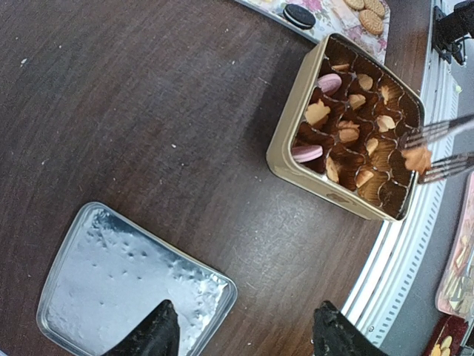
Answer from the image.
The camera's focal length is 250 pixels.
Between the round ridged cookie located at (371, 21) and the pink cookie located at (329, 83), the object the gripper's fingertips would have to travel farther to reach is the round ridged cookie.
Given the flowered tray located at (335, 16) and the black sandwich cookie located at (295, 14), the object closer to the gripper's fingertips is the black sandwich cookie.
